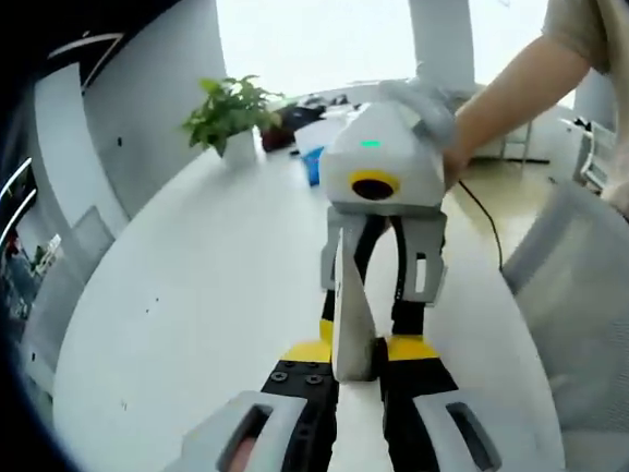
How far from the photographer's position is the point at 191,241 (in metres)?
0.490

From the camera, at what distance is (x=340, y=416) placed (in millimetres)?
174

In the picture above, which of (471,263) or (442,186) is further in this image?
(471,263)

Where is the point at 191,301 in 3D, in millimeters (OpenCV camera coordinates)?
(-214, 107, 342)

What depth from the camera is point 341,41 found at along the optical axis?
1.513m

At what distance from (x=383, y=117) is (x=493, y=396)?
0.264 meters

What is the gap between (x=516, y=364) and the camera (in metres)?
0.146

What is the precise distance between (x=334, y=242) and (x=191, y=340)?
0.275m

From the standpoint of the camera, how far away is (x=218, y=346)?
268mm

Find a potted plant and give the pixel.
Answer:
(232, 116)

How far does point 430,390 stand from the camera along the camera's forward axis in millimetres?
57

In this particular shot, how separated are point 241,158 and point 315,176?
0.386 m

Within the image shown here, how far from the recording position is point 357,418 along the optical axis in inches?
6.66

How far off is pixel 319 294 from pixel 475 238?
0.257 meters

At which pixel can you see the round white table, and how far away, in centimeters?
(186, 299), 34.9 centimeters

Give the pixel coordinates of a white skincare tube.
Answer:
[351, 315]

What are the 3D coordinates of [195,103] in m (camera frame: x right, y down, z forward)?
(-1.271, -1.329, 1.845)

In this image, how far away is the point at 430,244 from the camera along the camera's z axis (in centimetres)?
13.8

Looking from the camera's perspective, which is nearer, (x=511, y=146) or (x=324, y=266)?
(x=324, y=266)

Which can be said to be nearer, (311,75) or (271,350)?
(271,350)

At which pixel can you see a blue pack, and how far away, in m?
(310, 166), 0.521 m
